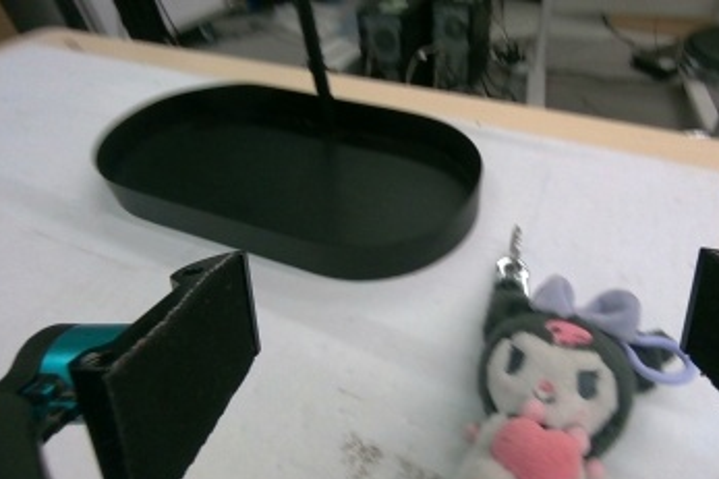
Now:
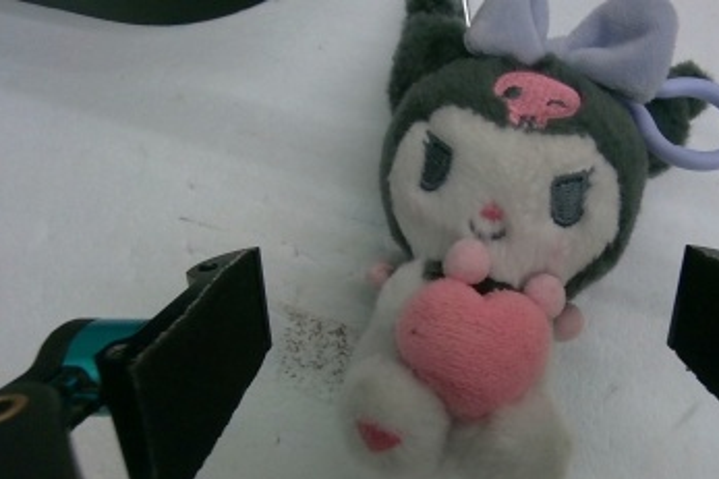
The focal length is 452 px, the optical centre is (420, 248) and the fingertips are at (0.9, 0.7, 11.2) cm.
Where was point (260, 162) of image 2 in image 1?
[394, 363]
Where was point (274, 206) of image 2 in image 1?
[399, 390]
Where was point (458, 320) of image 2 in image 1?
[530, 433]
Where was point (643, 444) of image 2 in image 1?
out of view
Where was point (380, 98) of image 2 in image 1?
[475, 333]
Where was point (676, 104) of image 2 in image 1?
[652, 351]
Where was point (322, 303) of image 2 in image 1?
[424, 458]
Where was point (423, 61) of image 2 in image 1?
[505, 313]
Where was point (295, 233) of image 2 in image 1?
[411, 409]
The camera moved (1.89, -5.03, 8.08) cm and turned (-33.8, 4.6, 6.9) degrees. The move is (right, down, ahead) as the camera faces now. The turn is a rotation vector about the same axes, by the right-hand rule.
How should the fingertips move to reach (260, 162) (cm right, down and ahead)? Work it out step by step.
Match in image 1: (394, 363)
Lens distortion: small
Without the rotation = (394, 363) rotated by (33.8, -4.6, -6.9) degrees = (353, 93)
Shift in x = 353 - 260 = 93 px
Pixels from centre = 353 - 420 = -67 px
Depth = (focal length * move right - pixels from centre * move ahead) / shift = (452 * 1.89 - (-67) * 8.08) / 93 = (854.28 - (-541.36)) / 93 = 1395.64 / 93 = 15.0 cm
Right of the camera = (x - centre x) * depth / focal length = (260 - 420) * 15.0 / 452 = -5.3 cm
Down from the camera = (y - centre y) * depth / focal length = (162 - 248) * 15.0 / 452 = -2.9 cm
Offset = (right, down, depth) - fingertips = (-5.3, -2.9, 15.0) - (0.9, 0.7, 11.2) = (-6.2, -3.6, 3.8) cm
Would the fingertips close on that exact spot? no
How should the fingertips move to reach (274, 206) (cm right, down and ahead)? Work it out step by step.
Match in image 1: (399, 390)
Lens distortion: small
Without the rotation = (399, 390) rotated by (33.8, -4.6, -6.9) degrees = (362, 120)
Shift in x = 362 - 274 = 88 px
Pixels from centre = 362 - 420 = -58 px
Depth = (focal length * move right - pixels from centre * move ahead) / shift = (452 * 1.89 - (-58) * 8.08) / 88 = (854.28 - (-468.64)) / 88 = 1322.92 / 88 = 15.0 cm
Right of the camera = (x - centre x) * depth / focal length = (274 - 420) * 15.0 / 452 = -4.8 cm
Down from the camera = (y - centre y) * depth / focal length = (206 - 248) * 15.0 / 452 = -1.4 cm
Offset = (right, down, depth) - fingertips = (-4.8, -1.4, 15.0) - (0.9, 0.7, 11.2) = (-5.7, -2.1, 3.8) cm
Would the fingertips close on that exact spot? no
